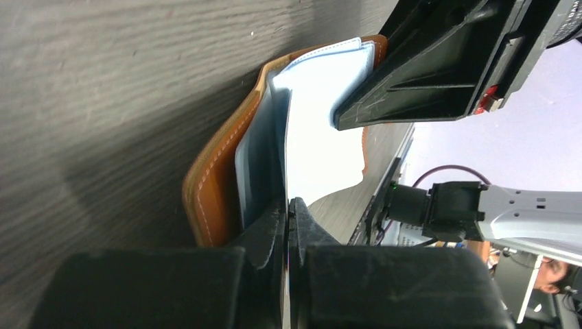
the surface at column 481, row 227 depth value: 0.40 metres
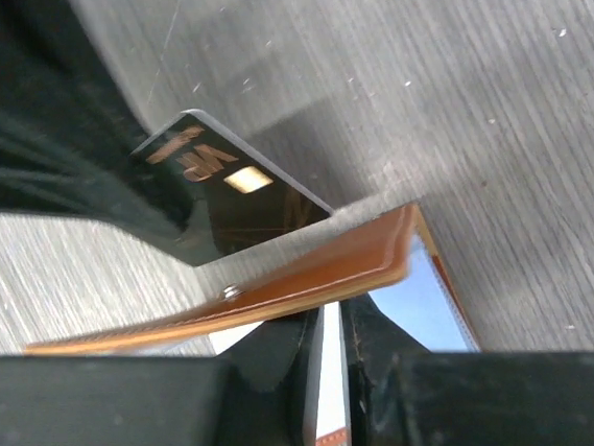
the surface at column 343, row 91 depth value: 0.17 metres
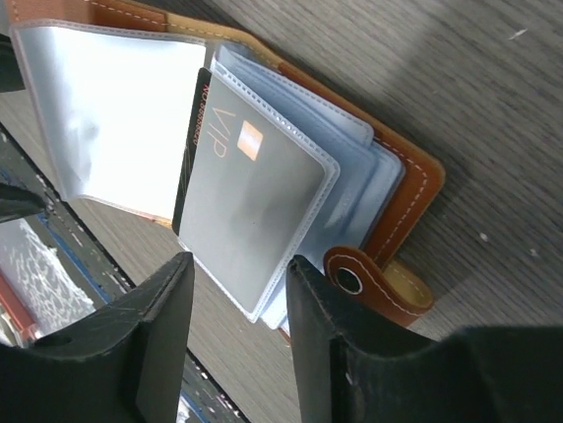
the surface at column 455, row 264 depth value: 0.13 metres
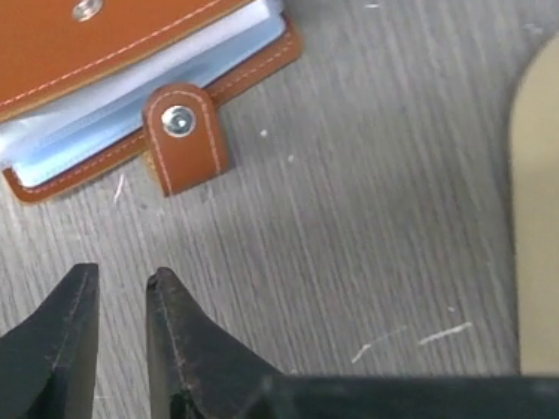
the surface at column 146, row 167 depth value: 0.21 metres
